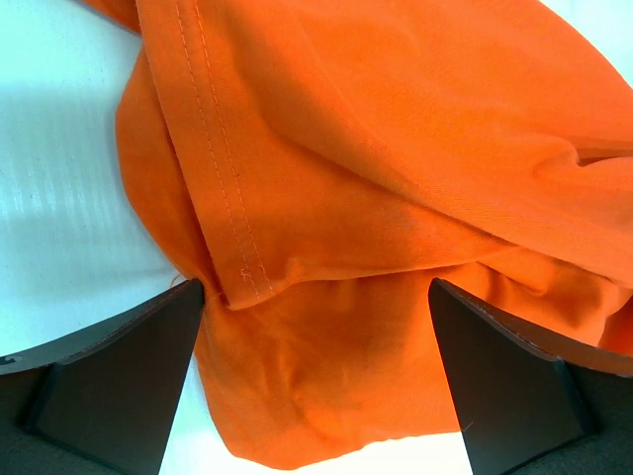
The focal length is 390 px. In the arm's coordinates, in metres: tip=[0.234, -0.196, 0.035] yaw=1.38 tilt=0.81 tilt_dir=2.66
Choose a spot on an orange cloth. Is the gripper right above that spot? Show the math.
Orange cloth: at (328, 155)
Going straight down, the gripper lands at: (306, 281)
Gap right in the image ≈ 0.002 m
Gap up in the image ≈ 0.049 m
Image right, in the arm's axes = (cos(yaw), sin(yaw)) = (cos(1.38), sin(1.38)) = (0.190, 0.982)
Image up, in the arm's axes = (-sin(yaw), cos(yaw)) = (-0.982, 0.190)
Move = gap right × image right + gap up × image up = 0.002 × (0.190, 0.982) + 0.049 × (-0.982, 0.190) = (-0.048, 0.011) m
Goal = tip + move = (0.234, -0.196) + (-0.048, 0.011) = (0.186, -0.185) m
Distance to move = √((-0.048)² + 0.011²) = 0.049 m
Lined up (within 0.02 m)? 0.049 ≥ 0.02, so no
